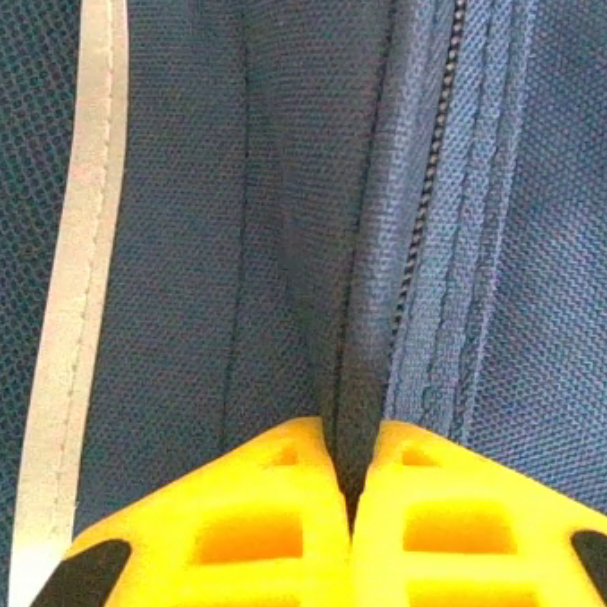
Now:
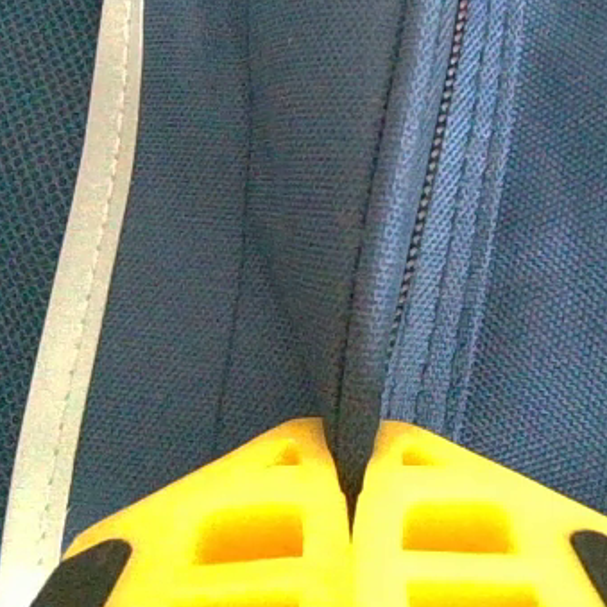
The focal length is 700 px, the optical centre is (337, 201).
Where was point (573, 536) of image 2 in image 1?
on the gripper
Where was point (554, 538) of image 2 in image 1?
on the gripper
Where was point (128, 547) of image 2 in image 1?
on the gripper
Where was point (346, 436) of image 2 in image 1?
on the gripper
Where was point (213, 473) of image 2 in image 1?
on the gripper
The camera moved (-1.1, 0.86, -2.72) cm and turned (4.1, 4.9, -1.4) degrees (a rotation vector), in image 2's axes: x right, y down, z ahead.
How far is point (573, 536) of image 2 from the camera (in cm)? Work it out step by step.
In image 1: it moves with the camera, so can't triangulate
Estimated depth ≈ 6.3 cm
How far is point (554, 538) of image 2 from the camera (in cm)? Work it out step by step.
In image 1: it moves with the camera, so can't triangulate
Estimated depth ≈ 6.3 cm
